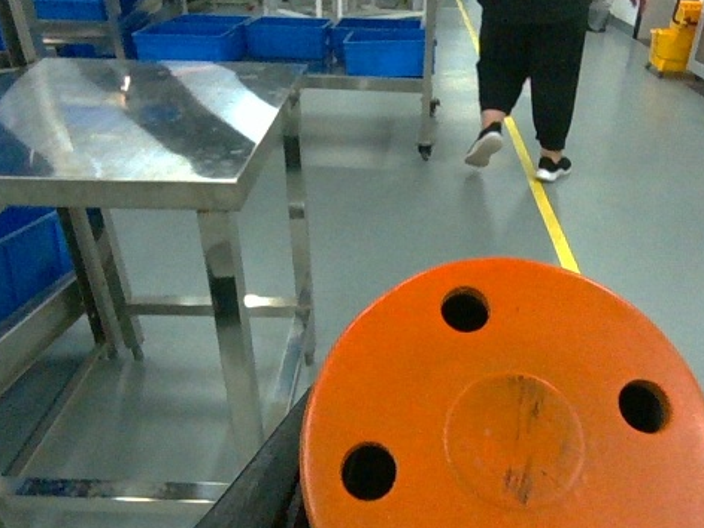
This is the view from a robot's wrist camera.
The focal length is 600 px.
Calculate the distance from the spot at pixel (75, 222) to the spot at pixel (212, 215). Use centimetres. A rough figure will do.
It's about 81 centimetres.
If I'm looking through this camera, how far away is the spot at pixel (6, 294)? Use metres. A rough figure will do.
It's roughly 1.36 metres from the lens.
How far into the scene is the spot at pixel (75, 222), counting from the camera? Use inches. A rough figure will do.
Depth: 56 inches.
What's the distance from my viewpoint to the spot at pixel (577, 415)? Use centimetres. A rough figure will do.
6 centimetres from the camera.
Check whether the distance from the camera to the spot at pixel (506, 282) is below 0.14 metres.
yep
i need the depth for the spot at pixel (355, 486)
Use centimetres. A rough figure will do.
That's 7 centimetres.
